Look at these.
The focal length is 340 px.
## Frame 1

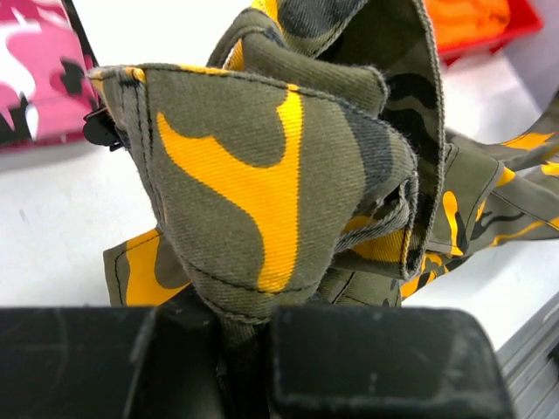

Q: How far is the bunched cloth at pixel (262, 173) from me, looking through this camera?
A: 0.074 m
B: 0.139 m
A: A
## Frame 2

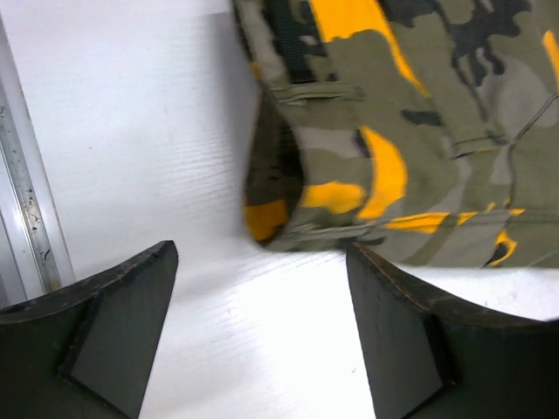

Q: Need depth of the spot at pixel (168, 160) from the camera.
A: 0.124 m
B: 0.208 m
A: B
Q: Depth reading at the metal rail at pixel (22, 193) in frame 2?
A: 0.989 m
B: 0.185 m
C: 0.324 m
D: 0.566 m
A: B
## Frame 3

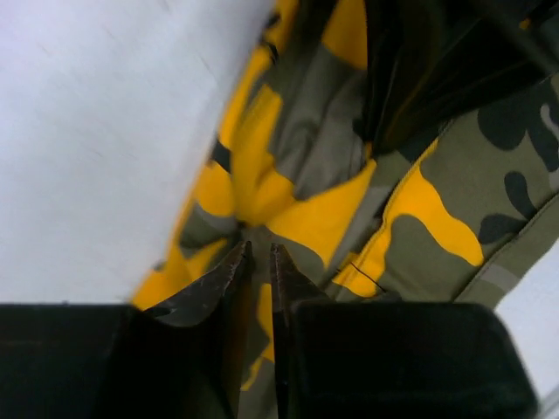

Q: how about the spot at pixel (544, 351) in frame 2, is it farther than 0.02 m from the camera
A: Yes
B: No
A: A
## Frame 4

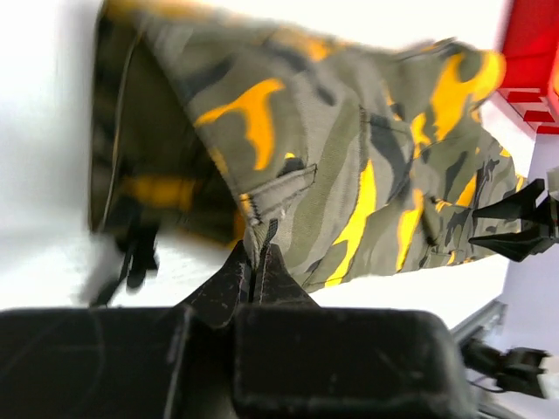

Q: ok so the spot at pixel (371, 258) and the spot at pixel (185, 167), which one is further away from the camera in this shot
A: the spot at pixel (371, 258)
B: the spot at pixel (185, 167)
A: A
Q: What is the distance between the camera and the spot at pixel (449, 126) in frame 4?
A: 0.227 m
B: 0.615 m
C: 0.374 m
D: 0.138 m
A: C
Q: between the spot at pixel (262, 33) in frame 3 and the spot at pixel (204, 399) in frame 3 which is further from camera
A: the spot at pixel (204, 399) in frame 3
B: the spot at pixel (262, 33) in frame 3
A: B
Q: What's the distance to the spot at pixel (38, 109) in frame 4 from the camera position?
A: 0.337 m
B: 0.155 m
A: B
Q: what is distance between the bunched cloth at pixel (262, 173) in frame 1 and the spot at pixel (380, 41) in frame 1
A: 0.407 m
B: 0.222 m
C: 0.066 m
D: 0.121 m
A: C
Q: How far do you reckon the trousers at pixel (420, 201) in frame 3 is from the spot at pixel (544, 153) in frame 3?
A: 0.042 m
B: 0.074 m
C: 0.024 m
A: B
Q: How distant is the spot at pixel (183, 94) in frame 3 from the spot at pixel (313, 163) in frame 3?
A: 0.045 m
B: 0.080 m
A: B
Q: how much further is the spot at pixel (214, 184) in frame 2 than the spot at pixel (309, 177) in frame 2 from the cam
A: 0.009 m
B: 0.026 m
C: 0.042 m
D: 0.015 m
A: C
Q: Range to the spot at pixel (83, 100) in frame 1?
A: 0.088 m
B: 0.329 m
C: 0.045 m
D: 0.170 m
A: B
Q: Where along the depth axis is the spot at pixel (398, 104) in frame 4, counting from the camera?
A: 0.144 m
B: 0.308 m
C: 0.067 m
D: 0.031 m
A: B
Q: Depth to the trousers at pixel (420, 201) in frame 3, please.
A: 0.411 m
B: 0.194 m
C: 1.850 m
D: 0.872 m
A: B
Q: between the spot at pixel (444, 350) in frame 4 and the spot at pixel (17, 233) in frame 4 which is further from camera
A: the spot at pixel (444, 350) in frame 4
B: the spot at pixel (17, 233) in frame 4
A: B
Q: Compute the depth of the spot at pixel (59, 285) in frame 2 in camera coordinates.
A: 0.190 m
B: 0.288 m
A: A
